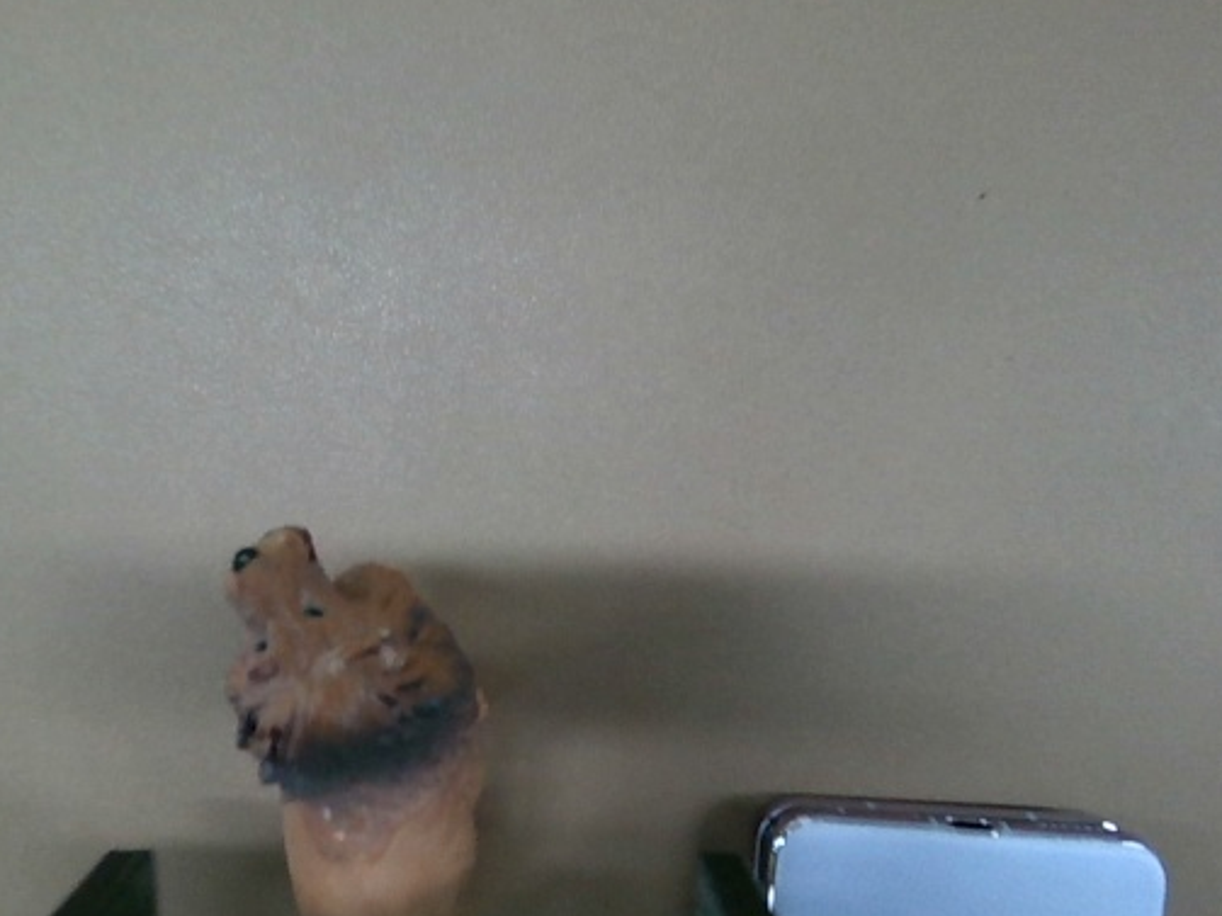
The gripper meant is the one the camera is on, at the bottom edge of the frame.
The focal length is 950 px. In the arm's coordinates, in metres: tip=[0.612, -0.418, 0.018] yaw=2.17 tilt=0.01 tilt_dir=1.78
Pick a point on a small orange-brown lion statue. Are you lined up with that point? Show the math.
Small orange-brown lion statue: pixel (360, 781)
Where the gripper would land: (427, 876)
Offset right in the picture ≈ -0.006 m
Offset up in the picture ≈ 0.031 m
Picture right, in the arm's axes = (cos(yaw), sin(yaw)) = (cos(2.17), sin(2.17)) = (-0.564, 0.826)
Picture up, in the arm's axes = (-sin(yaw), cos(yaw)) = (-0.826, -0.564)
Move = offset right × picture right + offset up × picture up = -0.006 × (-0.564, 0.826) + 0.031 × (-0.826, -0.564) = (-0.022, -0.022) m
Target = tip + move = (0.612, -0.418) + (-0.022, -0.022) = (0.590, -0.440) m
Distance to move = √((-0.022)² + (-0.022)²) = 0.031 m
Lined up (within 0.02 m)? 0.031 ≥ 0.02, so no
